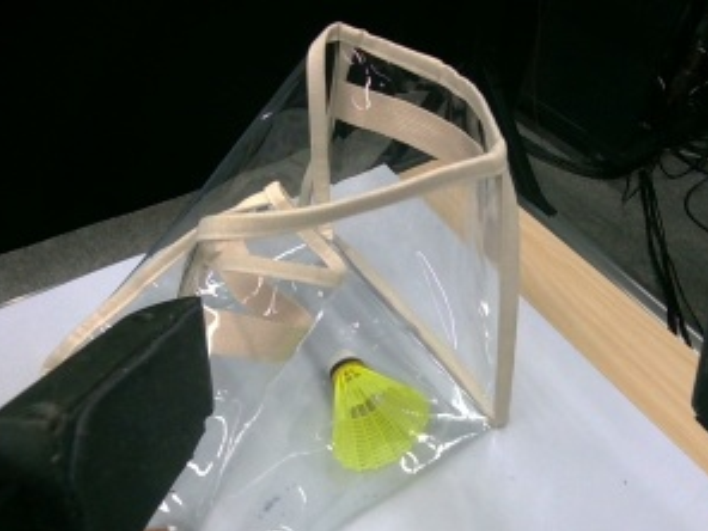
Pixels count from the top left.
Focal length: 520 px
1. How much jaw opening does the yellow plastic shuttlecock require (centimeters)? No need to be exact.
6 cm
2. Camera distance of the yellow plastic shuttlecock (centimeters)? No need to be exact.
34 cm
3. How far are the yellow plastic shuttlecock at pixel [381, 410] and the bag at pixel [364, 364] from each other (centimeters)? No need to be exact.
3 cm
